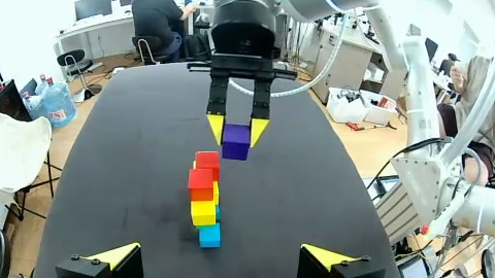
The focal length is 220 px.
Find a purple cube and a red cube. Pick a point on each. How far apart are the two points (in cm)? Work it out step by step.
Purple cube: pixel (235, 133), depth ≈ 24.8 cm
Red cube: pixel (201, 178), depth ≈ 27.0 cm
Difference across the image ≈ 6.7 cm
Depth difference = 27.0 - 24.8 = 2.2 cm
Distance = √(difference across the image² + depth difference²) = √(6.7² + 2.2²) = 7.1 cm
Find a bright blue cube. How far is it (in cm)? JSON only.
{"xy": [210, 233], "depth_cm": 31.2}
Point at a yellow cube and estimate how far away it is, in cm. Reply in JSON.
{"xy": [203, 210], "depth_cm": 27.4}
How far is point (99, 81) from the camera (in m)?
2.257
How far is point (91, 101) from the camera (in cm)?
196.9
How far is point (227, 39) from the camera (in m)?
0.206
